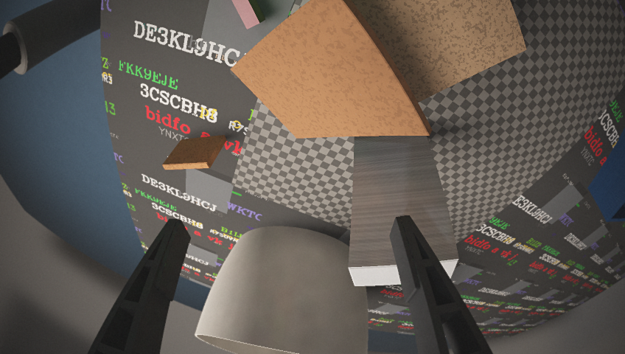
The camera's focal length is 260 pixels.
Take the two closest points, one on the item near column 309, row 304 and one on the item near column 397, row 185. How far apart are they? About 5.4 inches
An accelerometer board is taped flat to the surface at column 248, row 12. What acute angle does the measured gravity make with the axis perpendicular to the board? About 0°
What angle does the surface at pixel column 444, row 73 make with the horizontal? About 0°
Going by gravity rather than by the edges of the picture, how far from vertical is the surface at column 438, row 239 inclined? About 0°
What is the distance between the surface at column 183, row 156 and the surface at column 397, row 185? About 8.0 inches
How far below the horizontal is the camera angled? About 45°
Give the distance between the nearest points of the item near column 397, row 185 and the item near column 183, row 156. About 5.2 inches
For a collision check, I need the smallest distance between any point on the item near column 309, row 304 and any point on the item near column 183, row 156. About 5.5 inches
